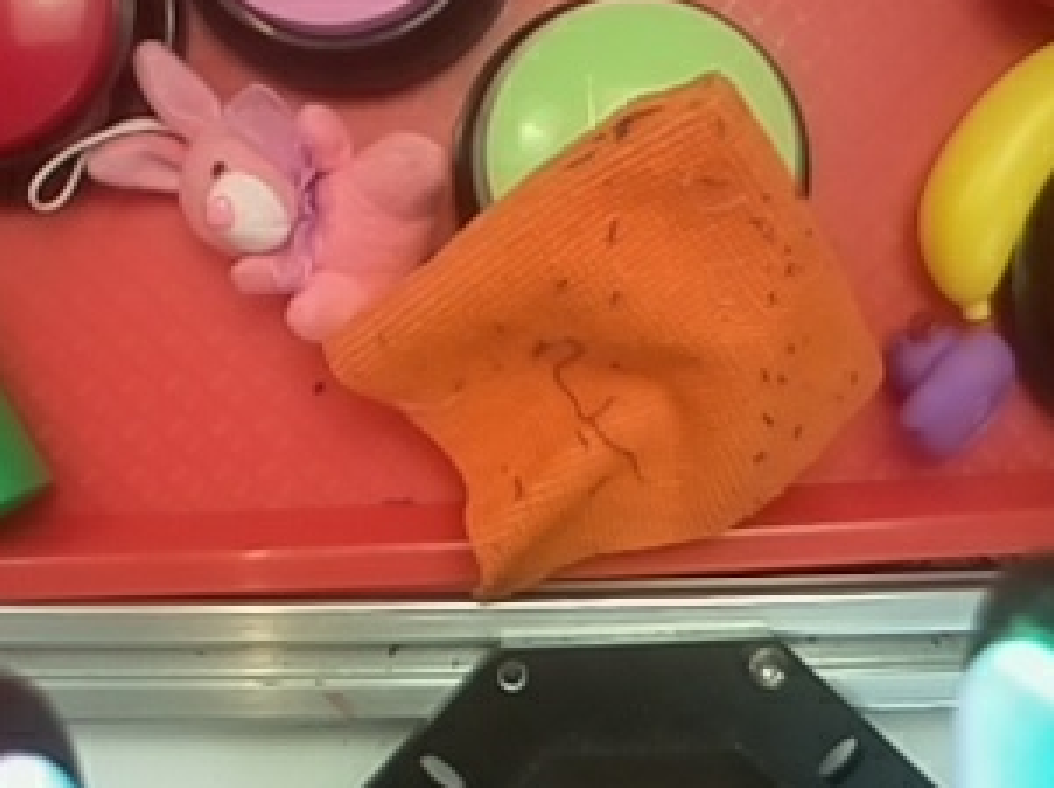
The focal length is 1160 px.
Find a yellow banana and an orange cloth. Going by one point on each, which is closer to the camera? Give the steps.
Yellow banana: at (1041, 145), depth ≈ 26.6 cm
Orange cloth: at (632, 330), depth ≈ 23.8 cm
Compare the depths: 23.8 < 26.6
Closer: orange cloth
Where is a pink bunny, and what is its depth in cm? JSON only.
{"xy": [288, 197], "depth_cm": 26.4}
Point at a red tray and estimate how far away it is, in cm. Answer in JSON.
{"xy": [176, 471], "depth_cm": 29.1}
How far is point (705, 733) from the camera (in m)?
0.270
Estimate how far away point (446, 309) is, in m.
0.243
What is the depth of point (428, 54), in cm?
27.6
